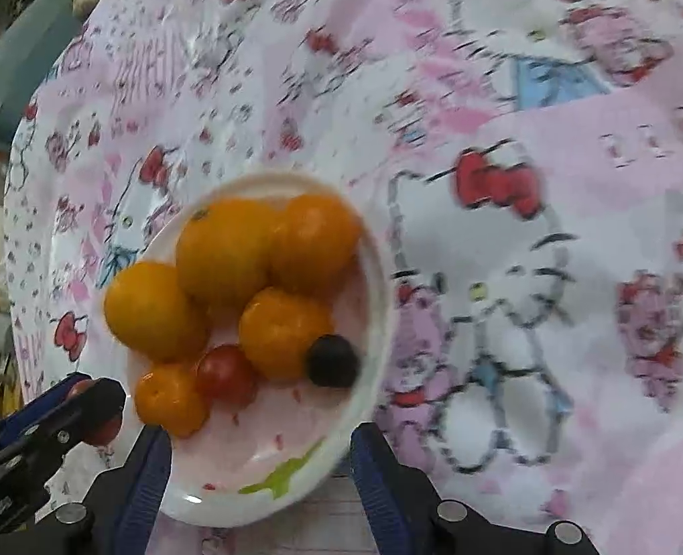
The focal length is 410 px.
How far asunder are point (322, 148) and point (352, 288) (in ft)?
0.307

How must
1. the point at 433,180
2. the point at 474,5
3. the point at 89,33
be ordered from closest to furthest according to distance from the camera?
the point at 433,180
the point at 474,5
the point at 89,33

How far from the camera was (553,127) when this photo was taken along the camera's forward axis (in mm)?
161

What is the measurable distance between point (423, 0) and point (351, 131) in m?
0.123

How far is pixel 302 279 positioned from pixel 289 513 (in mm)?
110

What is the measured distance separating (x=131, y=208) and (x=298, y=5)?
0.225 meters

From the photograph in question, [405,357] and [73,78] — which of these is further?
[73,78]

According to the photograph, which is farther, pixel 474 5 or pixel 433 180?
pixel 474 5

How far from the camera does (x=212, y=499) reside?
0.568 ft

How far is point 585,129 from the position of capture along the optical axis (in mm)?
154

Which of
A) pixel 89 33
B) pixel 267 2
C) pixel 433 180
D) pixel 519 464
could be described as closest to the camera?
pixel 519 464

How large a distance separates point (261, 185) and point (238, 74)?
12.3cm

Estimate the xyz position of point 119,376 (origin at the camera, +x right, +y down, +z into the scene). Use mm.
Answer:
(-143, 63, 236)

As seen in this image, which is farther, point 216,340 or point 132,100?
point 132,100

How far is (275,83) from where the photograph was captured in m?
0.263

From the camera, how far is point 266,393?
207 mm

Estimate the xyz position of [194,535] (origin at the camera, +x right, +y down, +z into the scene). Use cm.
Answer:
(-7.8, 14.5, 19.0)

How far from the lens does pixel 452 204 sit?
6.95 inches

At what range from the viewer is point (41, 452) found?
11.4cm

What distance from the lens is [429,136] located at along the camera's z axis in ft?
0.639

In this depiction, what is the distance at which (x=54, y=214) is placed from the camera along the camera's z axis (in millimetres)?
381

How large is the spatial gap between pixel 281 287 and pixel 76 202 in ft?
1.023

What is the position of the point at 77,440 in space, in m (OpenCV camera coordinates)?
(-0.108, 0.067, 0.137)
